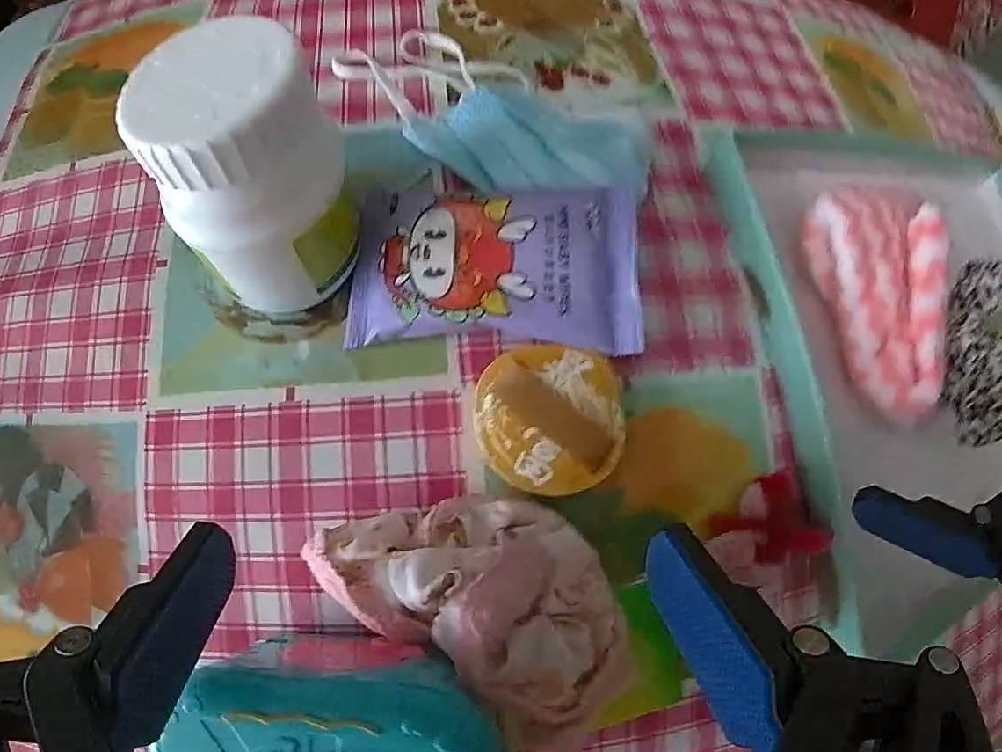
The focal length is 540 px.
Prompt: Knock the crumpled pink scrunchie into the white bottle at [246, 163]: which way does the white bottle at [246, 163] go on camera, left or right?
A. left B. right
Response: A. left

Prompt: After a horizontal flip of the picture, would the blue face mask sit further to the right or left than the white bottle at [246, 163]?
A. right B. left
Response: B. left

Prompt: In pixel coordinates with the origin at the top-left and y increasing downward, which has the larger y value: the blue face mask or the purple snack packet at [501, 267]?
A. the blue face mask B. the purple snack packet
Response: B. the purple snack packet

